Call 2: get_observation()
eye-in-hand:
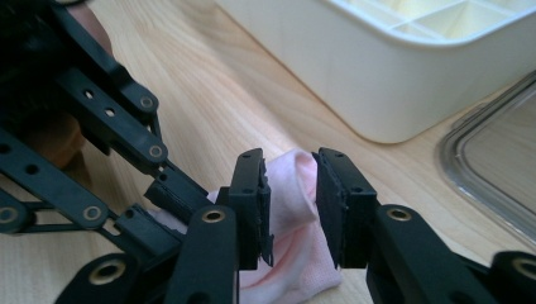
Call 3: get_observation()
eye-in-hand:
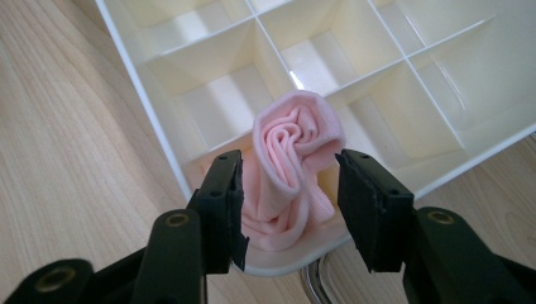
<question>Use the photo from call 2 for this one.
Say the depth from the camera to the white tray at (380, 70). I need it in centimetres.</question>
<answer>about 13.9 cm</answer>
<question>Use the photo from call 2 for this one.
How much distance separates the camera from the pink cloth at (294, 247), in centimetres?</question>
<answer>about 12.6 cm</answer>
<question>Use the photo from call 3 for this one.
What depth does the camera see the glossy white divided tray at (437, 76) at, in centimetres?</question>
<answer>about 19.9 cm</answer>
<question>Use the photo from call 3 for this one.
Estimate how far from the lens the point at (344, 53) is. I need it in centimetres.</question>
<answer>about 20.1 cm</answer>
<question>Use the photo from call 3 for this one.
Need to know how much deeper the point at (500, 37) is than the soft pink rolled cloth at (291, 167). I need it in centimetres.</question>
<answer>about 3.7 cm</answer>
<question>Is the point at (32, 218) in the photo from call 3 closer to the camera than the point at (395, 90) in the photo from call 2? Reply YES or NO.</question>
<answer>NO</answer>
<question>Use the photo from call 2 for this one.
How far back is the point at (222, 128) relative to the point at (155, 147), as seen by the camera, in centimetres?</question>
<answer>about 8.2 cm</answer>
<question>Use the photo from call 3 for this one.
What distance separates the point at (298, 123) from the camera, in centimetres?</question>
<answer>about 12.9 cm</answer>
